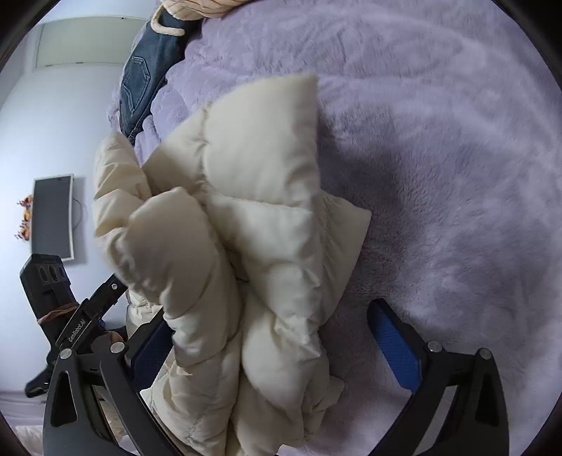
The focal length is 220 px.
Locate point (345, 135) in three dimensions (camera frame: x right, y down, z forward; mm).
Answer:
(38, -56, 105)

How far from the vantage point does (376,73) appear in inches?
3.29

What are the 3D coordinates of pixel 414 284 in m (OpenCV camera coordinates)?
(0.069, 0.023, 0.090)

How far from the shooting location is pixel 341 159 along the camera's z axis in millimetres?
109

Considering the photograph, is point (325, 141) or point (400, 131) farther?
point (325, 141)

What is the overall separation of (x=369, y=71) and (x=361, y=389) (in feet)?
0.66

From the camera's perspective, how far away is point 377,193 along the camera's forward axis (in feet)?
0.33

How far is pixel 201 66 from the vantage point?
0.704 ft

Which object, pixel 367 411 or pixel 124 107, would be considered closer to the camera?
pixel 367 411

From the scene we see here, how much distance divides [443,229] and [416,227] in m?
0.01

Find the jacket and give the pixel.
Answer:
[246, 228]

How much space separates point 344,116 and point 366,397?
18.1 centimetres

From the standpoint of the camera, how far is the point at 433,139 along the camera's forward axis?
73 millimetres

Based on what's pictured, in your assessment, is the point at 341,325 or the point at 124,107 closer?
the point at 341,325

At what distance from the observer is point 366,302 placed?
11.0 cm

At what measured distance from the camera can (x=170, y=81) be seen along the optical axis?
0.888 feet

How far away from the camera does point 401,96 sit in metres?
0.08

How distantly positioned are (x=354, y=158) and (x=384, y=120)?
0.03 m
